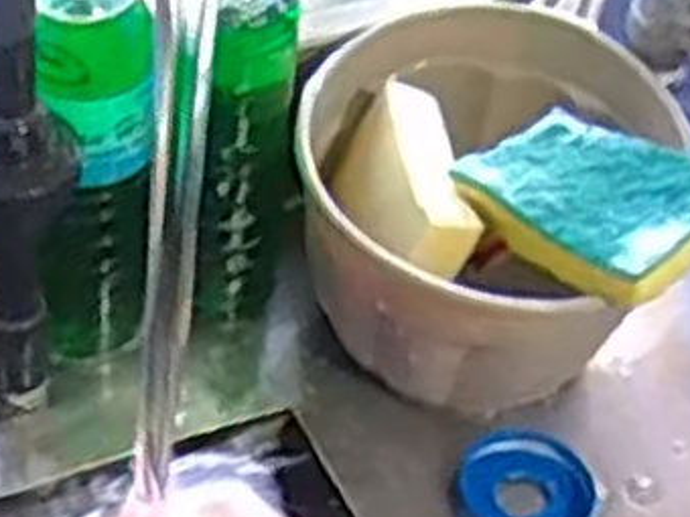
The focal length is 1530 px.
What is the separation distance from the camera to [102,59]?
0.582 meters

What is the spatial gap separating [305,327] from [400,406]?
68mm

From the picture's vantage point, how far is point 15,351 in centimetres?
63.5

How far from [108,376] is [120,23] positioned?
0.200 metres

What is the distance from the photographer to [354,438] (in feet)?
2.186

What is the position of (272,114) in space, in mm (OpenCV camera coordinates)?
(-31, -61, 643)

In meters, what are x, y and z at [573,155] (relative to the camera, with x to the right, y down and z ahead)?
(0.094, -0.043, 0.641)

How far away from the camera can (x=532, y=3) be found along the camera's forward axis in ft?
2.303

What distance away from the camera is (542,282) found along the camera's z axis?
2.092ft

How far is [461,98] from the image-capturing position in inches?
28.92

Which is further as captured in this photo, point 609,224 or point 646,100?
point 646,100

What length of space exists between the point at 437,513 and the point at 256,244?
0.146 meters

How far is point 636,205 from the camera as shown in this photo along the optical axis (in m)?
0.616

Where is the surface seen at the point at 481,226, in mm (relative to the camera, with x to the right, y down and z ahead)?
(56, -13, 630)

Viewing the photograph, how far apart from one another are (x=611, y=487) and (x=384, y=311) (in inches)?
5.22

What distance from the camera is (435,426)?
0.676m

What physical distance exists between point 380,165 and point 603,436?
0.514 ft

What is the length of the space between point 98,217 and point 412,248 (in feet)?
0.443

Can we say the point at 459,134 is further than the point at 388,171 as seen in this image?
Yes

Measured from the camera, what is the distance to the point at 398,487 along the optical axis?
2.122ft
